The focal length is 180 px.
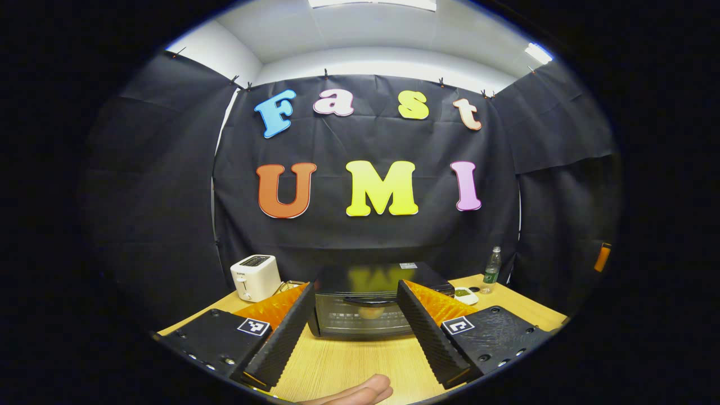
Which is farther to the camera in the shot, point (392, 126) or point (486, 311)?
point (392, 126)

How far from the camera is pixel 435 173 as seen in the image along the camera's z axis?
0.798 m

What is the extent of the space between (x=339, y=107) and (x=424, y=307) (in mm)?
1002

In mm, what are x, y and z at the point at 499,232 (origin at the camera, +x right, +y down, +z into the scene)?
(754, 152, 724)

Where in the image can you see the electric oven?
(364, 306)

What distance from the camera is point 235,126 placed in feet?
2.427

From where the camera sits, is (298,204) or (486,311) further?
(298,204)

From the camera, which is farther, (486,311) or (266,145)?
(266,145)

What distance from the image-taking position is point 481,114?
777 millimetres

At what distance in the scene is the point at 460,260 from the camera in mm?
766

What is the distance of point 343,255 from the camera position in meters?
0.758

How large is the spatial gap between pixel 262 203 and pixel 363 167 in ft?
1.680

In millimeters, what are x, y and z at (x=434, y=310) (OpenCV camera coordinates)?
(48, 73, 87)

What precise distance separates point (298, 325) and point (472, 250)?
93.8cm

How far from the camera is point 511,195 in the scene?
0.708 metres

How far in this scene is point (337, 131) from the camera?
2.633ft

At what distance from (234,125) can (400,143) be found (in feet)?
3.025

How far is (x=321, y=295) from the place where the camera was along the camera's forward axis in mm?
312
